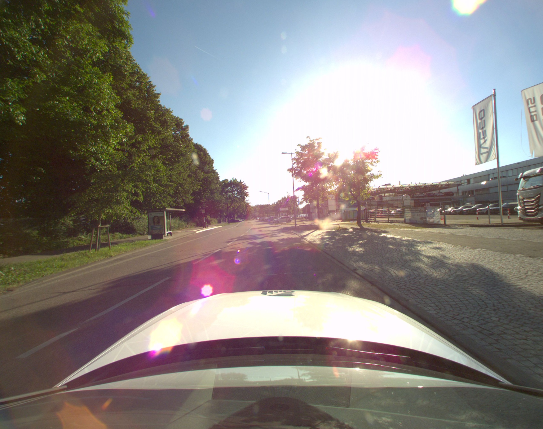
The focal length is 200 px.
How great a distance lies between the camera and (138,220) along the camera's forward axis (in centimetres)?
2226

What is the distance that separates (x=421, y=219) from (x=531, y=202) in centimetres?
686

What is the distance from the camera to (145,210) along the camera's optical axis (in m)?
15.8

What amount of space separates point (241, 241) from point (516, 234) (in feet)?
44.0

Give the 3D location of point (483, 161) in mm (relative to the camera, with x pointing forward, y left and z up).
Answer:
(14535, -14874, 3653)

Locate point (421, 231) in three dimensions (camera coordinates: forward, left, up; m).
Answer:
(12.17, -8.77, -1.10)

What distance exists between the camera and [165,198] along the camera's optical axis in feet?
70.6

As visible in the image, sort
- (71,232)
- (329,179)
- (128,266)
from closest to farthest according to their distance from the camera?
1. (128,266)
2. (71,232)
3. (329,179)

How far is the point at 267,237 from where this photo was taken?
1480 centimetres

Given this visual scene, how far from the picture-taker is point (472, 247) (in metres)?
6.82

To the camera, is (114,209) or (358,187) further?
(358,187)

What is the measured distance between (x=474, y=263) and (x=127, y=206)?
12.6 m

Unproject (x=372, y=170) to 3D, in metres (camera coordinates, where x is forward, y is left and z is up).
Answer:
(24.06, -11.49, 4.98)

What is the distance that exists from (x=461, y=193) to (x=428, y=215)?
57835 millimetres

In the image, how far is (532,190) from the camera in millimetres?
11362

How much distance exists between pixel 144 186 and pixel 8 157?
29.7ft

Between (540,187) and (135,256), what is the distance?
2104cm

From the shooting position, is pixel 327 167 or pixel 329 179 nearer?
pixel 327 167

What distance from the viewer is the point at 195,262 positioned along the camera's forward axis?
707 centimetres

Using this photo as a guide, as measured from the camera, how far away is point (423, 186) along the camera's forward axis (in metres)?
59.8

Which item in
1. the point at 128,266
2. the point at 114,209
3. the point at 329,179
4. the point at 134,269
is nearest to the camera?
the point at 134,269

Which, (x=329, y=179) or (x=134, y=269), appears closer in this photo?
(x=134, y=269)

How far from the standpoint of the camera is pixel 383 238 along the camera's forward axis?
1054 centimetres
